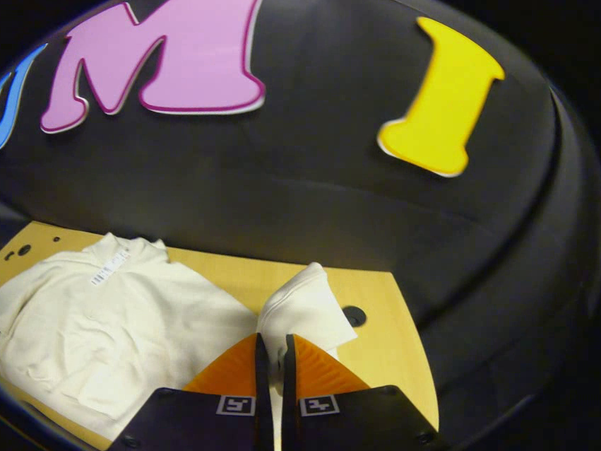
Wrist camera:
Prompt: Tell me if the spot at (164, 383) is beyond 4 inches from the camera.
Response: yes

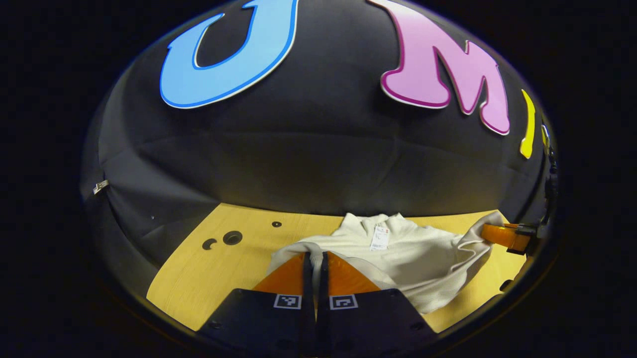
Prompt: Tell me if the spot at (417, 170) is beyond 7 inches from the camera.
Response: yes

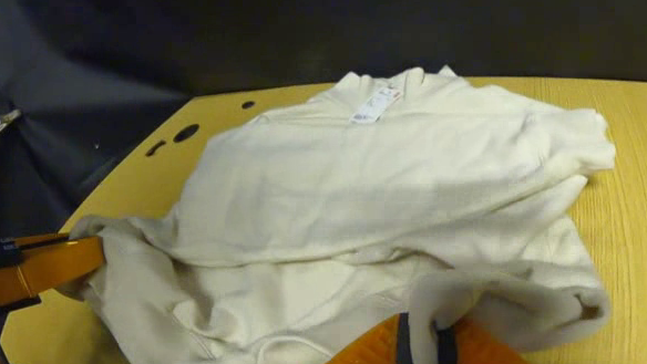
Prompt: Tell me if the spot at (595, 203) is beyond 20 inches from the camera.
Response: no

